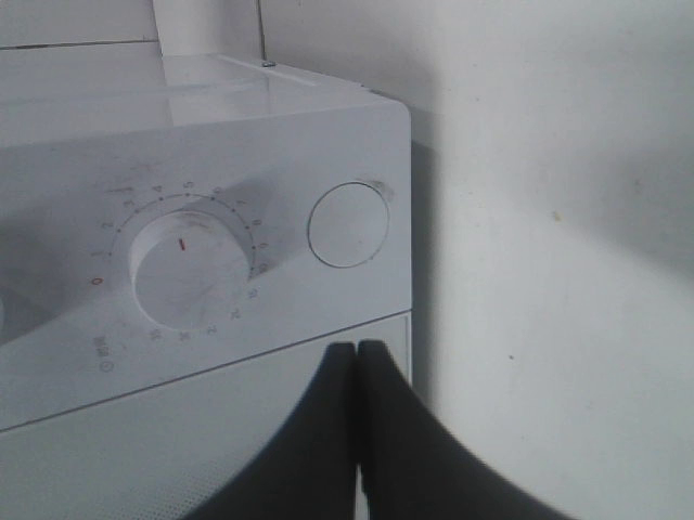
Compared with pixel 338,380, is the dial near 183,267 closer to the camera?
No
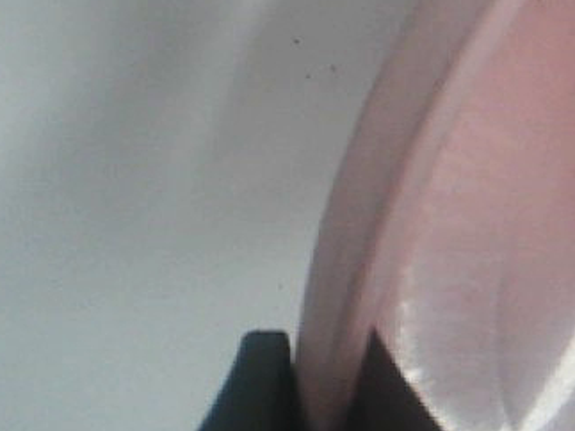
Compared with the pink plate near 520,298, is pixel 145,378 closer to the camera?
No
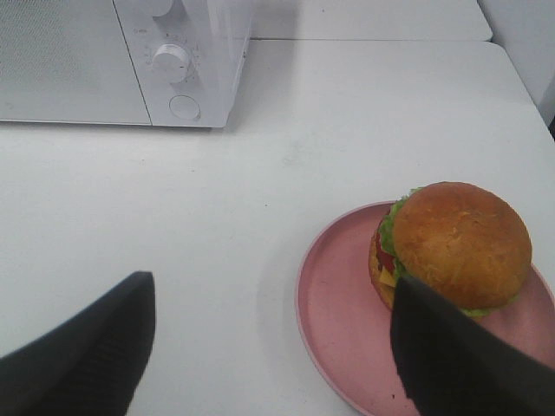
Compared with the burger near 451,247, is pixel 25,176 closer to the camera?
No
